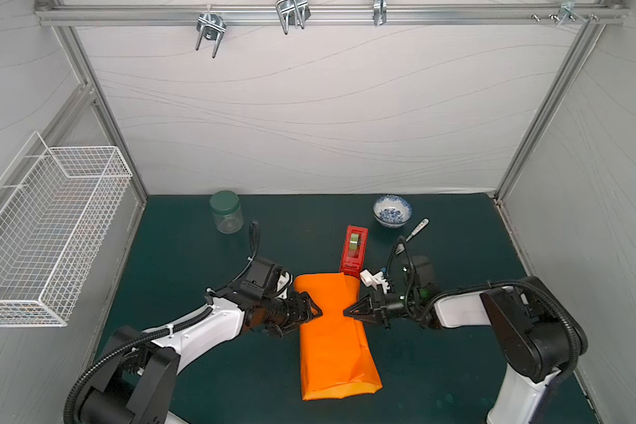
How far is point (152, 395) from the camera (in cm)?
43.8
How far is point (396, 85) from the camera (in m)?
0.983
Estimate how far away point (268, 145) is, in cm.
111.8
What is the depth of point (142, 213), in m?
1.219
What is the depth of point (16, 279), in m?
0.664
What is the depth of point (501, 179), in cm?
124.4
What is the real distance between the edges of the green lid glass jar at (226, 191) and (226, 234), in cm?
13.7
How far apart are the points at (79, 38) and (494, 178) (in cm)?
124.2
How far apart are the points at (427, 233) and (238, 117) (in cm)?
65.3
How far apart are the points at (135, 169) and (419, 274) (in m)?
0.907
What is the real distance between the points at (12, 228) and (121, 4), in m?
0.526
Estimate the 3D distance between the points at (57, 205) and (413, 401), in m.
0.866
